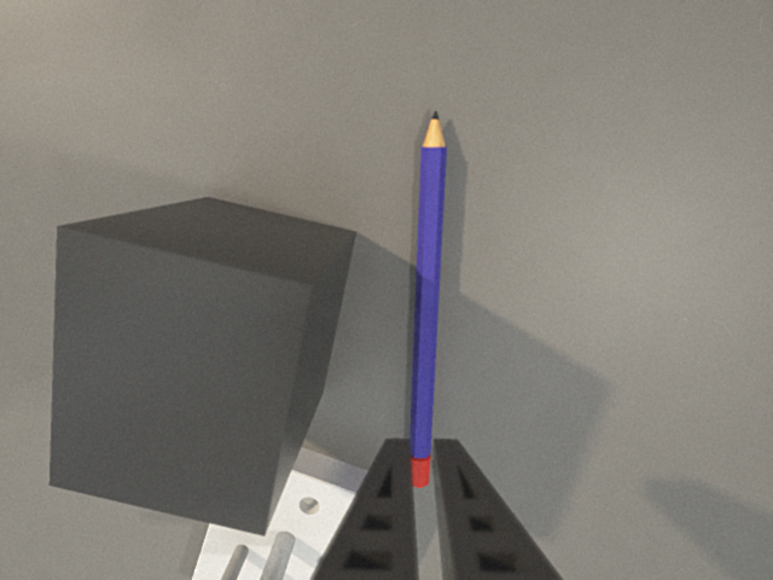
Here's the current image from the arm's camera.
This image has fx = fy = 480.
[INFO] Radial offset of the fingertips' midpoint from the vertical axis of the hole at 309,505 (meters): 0.066
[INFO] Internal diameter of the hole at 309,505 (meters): 0.007
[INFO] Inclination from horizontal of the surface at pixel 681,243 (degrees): 0
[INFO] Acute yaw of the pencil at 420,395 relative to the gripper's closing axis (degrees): 89
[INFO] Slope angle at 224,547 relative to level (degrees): 0
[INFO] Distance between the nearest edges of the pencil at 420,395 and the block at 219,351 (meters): 0.019
